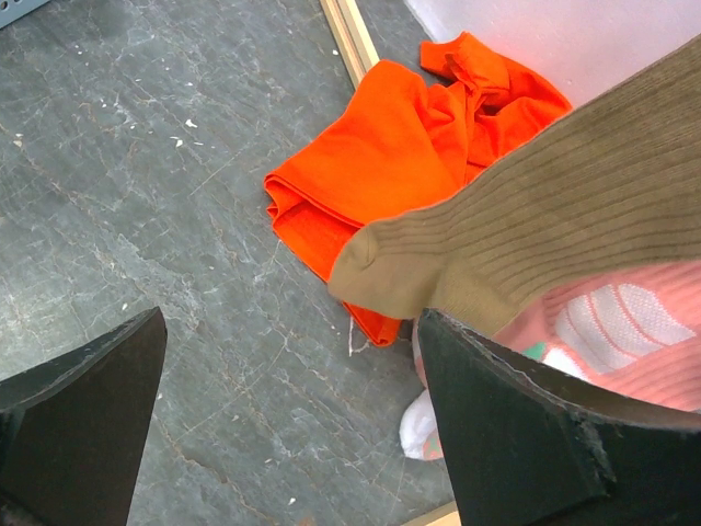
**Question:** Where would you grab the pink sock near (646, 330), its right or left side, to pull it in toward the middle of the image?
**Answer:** left

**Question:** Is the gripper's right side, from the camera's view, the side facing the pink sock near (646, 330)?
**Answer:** yes

